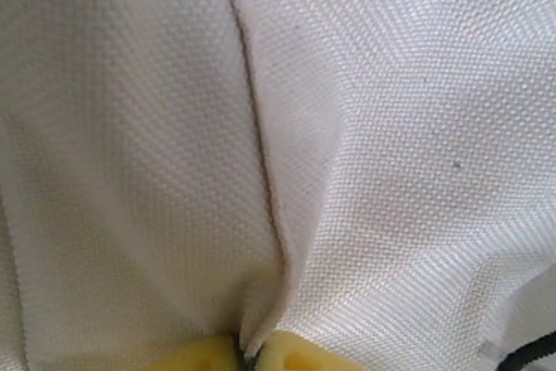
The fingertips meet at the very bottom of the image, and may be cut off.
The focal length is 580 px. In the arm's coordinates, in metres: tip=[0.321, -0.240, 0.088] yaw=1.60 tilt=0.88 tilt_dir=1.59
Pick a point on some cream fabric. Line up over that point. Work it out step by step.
Cream fabric: pixel (233, 163)
Where the gripper would land: (171, 318)
Error right in the image ~ 0.007 m
Error up in the image ~ 0.032 m
Image right, in the arm's axes = (cos(yaw), sin(yaw)) = (cos(1.60), sin(1.60)) = (-0.029, 1.000)
Image up, in the arm's axes = (-sin(yaw), cos(yaw)) = (-1.000, -0.029)
Move = error right * image right + error up * image up = 0.007 * (-0.029, 1.000) + 0.032 * (-1.000, -0.029) = (-0.032, 0.006) m
New position = tip + move = (0.321, -0.240) + (-0.032, 0.006) = (0.289, -0.234) m
Distance to move = sqrt((-0.032)**2 + 0.006**2) = 0.033 m
Lined up already (within 0.02 m)? 0.033 >= 0.02, so no
